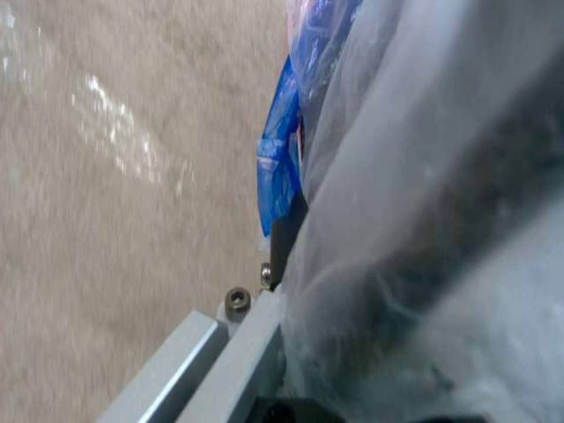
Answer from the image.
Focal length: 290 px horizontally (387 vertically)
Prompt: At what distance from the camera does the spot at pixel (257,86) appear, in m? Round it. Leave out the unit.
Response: 0.35

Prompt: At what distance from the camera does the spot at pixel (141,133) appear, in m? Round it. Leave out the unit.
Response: 0.30

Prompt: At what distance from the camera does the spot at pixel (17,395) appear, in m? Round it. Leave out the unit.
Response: 0.27

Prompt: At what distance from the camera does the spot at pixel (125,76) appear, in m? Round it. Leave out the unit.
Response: 0.30

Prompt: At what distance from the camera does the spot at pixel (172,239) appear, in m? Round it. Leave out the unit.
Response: 0.32

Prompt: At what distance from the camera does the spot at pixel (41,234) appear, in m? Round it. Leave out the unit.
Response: 0.27

